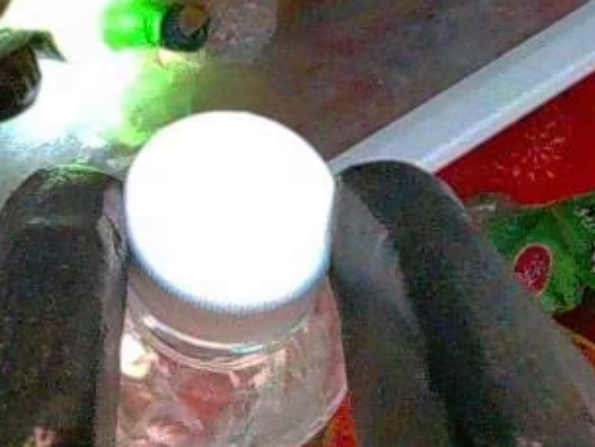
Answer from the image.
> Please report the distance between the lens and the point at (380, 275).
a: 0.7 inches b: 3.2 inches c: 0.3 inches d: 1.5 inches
b
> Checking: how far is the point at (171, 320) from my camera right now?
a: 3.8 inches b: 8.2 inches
a
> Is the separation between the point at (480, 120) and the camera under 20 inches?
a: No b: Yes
b
